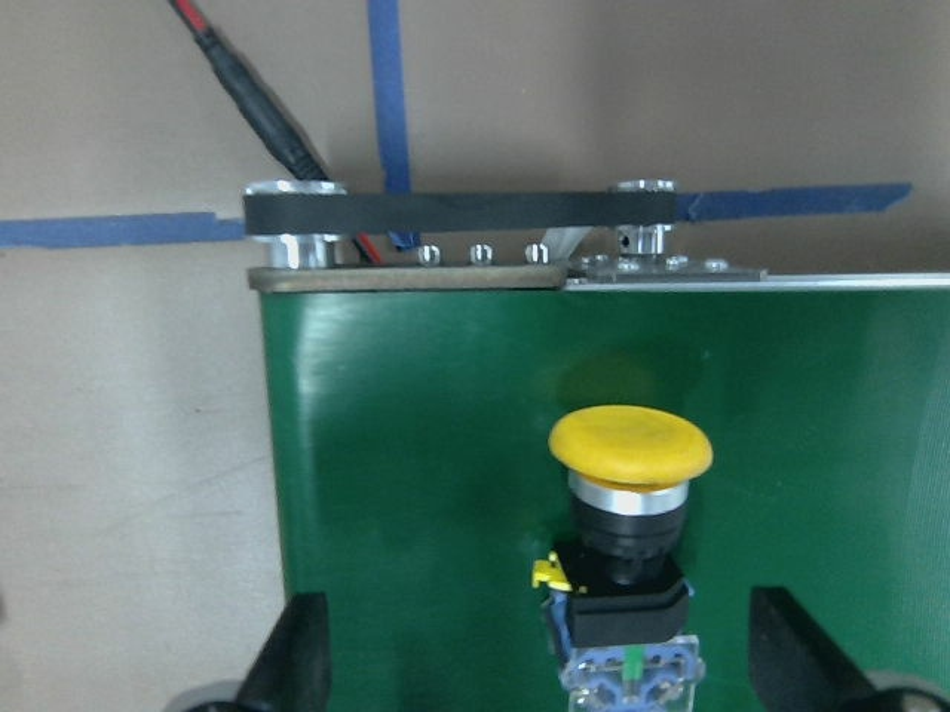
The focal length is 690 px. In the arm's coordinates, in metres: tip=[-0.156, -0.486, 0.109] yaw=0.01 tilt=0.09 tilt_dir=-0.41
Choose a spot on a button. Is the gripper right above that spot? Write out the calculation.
Button: pixel (627, 564)
Going straight down, the gripper lands at: (514, 546)
Gap right in the image ≈ 0.026 m
Gap up in the image ≈ 0.003 m
Image right, in the arm's axes = (cos(yaw), sin(yaw)) = (cos(0.01), sin(0.01)) = (1.000, 0.010)
Image up, in the arm's axes = (-sin(yaw), cos(yaw)) = (-0.010, 1.000)
Move = gap right × image right + gap up × image up = 0.026 × (1.000, 0.010) + 0.003 × (-0.010, 1.000) = (0.026, 0.003) m
New position = tip + move = (-0.156, -0.486) + (0.026, 0.003) = (-0.130, -0.483) m
Distance to move = √(0.026² + 0.003²) = 0.026 m
Lined up (within 0.02 m)? 0.026 ≥ 0.02, so no
